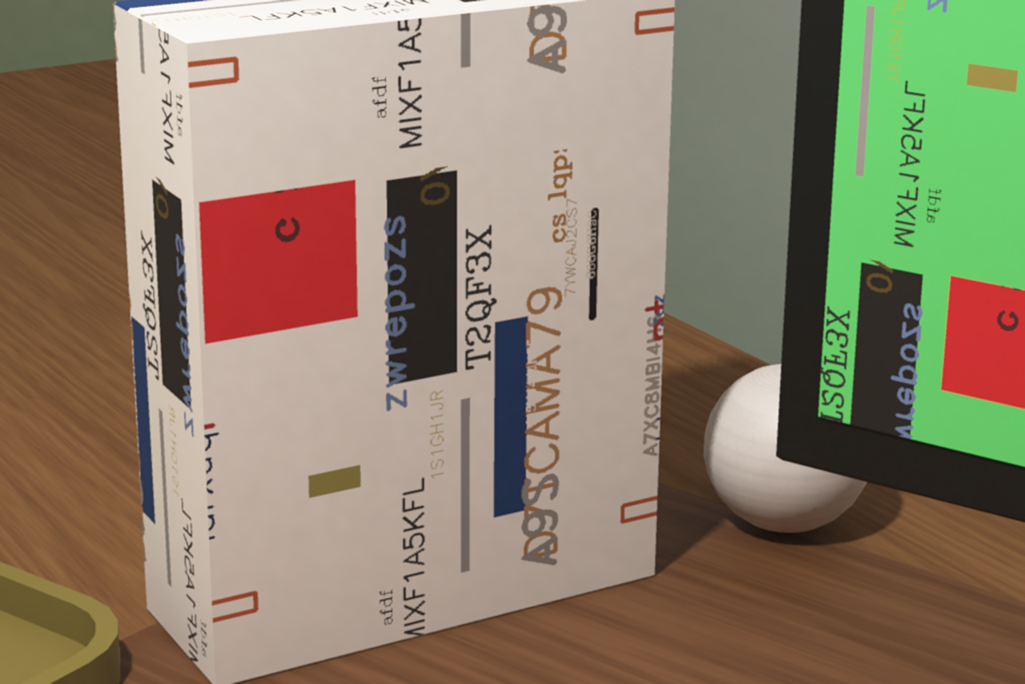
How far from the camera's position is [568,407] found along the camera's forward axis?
2.170 ft

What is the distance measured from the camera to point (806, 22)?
1.325ft

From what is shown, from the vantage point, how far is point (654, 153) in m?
0.648

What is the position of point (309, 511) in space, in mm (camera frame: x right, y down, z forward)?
(-59, 49, 627)

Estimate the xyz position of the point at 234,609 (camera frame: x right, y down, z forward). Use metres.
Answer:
(-0.080, 0.077, 0.624)

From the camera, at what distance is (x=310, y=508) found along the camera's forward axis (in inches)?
24.67

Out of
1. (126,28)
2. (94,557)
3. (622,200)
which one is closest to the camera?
(126,28)

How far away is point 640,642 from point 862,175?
0.282 m

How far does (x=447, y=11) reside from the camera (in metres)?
0.599

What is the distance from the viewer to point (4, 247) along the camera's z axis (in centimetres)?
101.5

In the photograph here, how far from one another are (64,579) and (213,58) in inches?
8.21

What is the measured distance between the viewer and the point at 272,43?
57.5 centimetres

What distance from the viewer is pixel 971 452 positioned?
41.0 cm

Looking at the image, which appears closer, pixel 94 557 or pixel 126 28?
pixel 126 28

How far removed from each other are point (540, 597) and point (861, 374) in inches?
10.93

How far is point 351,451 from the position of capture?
0.627m

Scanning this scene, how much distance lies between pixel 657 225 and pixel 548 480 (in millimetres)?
85

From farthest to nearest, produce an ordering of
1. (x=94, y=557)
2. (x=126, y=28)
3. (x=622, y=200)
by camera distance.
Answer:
1. (x=94, y=557)
2. (x=622, y=200)
3. (x=126, y=28)

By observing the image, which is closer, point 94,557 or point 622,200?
point 622,200

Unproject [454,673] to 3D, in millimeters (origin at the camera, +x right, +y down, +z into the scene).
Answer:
(-17, 98, 640)

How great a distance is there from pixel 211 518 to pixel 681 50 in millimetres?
738

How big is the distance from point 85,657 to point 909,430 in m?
0.290
